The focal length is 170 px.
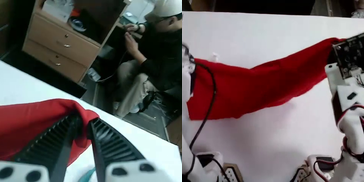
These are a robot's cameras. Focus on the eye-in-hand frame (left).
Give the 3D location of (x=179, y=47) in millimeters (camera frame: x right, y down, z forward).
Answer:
(651, -322, 1258)

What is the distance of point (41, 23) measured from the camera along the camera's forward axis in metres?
1.159

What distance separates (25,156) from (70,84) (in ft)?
3.662

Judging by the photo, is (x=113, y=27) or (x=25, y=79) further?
(x=113, y=27)

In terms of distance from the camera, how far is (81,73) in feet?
4.478

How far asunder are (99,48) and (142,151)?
0.840 metres

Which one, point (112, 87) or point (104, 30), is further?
point (112, 87)

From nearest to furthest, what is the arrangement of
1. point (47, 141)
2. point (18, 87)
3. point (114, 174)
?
point (114, 174) → point (47, 141) → point (18, 87)

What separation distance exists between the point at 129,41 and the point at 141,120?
0.866 meters

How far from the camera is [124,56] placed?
1.777 meters

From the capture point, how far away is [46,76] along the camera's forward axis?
1.197 m

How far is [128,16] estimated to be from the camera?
1.760 m

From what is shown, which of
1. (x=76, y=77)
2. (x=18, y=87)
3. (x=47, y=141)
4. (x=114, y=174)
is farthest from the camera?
(x=76, y=77)

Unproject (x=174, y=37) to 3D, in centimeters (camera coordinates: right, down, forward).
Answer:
(63.0, -40.5, 129.0)

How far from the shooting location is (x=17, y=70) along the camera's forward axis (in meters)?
0.527

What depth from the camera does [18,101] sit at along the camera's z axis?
0.458 metres

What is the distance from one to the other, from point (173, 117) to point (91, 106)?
6.450 ft

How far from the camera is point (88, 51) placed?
1244mm

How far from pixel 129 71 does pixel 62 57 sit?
0.609 meters

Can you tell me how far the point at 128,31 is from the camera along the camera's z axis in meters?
1.553

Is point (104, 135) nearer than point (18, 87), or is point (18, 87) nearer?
point (104, 135)

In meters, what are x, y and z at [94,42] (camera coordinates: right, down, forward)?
(0.028, -0.341, 1.205)

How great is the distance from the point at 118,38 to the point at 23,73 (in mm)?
1528
